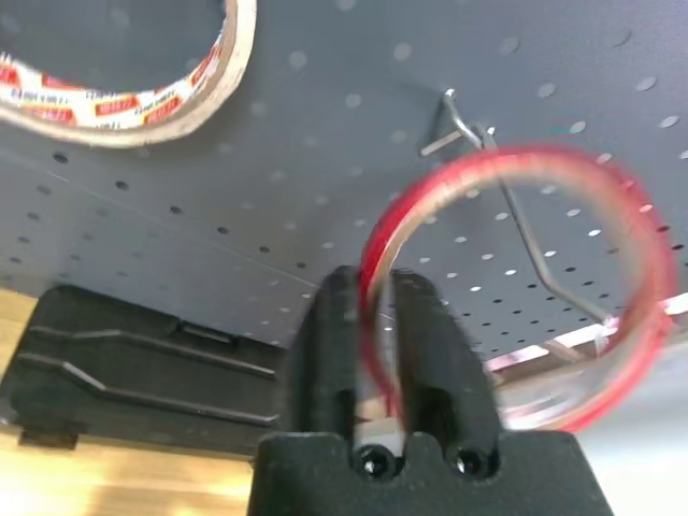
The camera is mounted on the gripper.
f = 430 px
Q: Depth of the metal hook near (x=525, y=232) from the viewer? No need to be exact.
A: Somewhere near 226 millimetres.
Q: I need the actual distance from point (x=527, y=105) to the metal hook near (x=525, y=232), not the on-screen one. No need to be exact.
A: It comes to 82 millimetres.
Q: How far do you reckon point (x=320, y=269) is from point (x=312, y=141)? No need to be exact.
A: Best guess: 94 millimetres.
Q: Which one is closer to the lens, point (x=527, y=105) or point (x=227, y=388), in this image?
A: Point (x=527, y=105) is the nearer one.
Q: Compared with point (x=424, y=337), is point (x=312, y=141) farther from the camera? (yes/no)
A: Yes.
